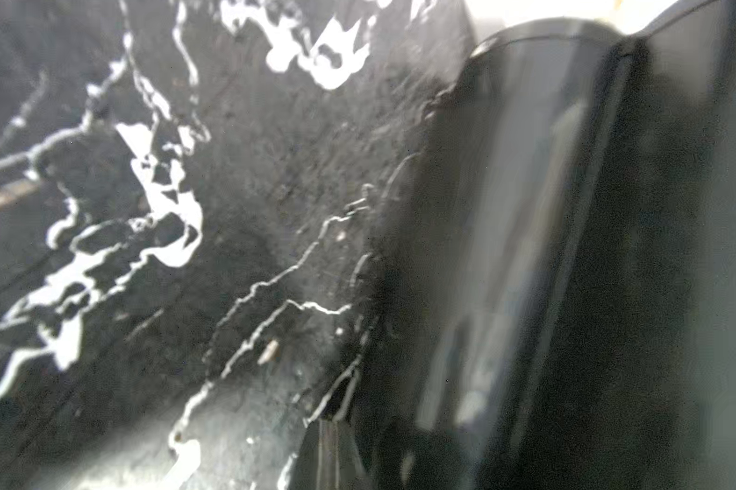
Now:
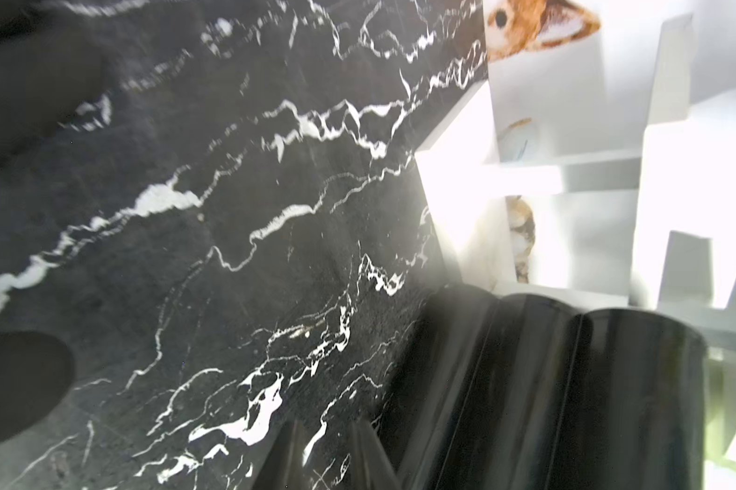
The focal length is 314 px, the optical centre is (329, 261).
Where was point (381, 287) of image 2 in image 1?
[290, 59]
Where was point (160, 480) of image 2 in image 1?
out of view
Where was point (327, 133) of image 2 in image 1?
out of view
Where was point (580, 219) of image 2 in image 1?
out of view
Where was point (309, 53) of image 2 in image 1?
out of view
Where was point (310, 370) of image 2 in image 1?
[43, 355]
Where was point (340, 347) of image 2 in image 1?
[171, 257]
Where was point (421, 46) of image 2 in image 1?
out of view
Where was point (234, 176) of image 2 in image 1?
out of view
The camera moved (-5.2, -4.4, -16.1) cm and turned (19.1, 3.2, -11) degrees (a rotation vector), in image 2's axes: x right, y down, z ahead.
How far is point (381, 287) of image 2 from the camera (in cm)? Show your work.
Same point in image 1: (290, 59)
Lens distortion: small, but non-square pixels can throw off triangulation
Depth by eye ≈ 26.2 cm
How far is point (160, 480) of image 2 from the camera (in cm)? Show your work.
Same point in image 1: out of view, so can't triangulate
Depth by eye ≈ 15.0 cm
